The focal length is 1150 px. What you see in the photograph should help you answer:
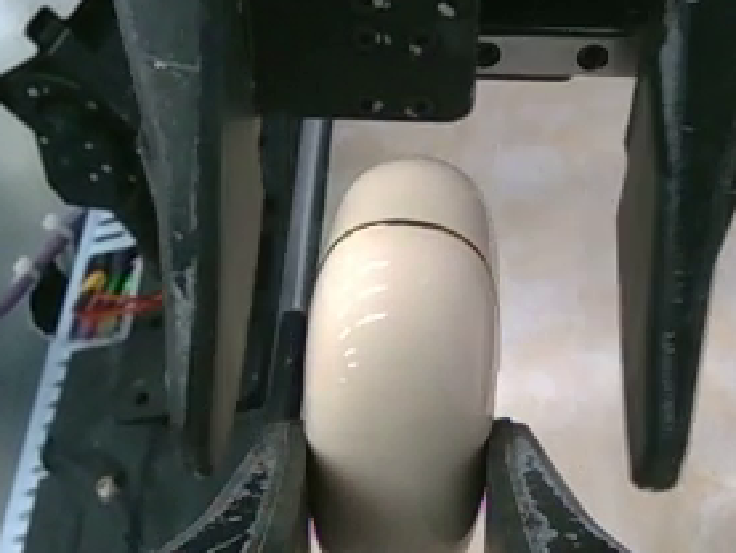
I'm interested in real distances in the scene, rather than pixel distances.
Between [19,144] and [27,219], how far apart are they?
0.215 feet

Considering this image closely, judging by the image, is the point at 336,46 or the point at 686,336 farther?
the point at 336,46

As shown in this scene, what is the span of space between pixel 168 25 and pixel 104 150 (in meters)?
0.298

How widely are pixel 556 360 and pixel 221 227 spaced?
300 millimetres

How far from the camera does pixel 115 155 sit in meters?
0.442

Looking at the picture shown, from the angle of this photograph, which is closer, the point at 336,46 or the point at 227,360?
the point at 227,360

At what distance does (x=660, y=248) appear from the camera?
0.495 ft

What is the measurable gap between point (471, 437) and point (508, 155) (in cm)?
39.2

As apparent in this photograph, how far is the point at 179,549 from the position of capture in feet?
0.336

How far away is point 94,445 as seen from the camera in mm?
497

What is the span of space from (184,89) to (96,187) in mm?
317

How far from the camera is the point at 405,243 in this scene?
13.1 cm

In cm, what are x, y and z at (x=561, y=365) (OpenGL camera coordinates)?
(7.5, -3.4, -43.7)

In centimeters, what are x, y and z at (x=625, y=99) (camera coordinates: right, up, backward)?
(11.5, 7.8, -50.6)

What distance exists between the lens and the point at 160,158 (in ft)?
0.506

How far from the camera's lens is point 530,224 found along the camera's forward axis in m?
0.484

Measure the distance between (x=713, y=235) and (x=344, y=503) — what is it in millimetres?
60

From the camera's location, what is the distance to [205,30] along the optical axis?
0.152m

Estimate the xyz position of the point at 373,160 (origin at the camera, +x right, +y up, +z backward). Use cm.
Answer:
(0.3, 5.5, -54.8)

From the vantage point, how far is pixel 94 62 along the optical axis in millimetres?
423
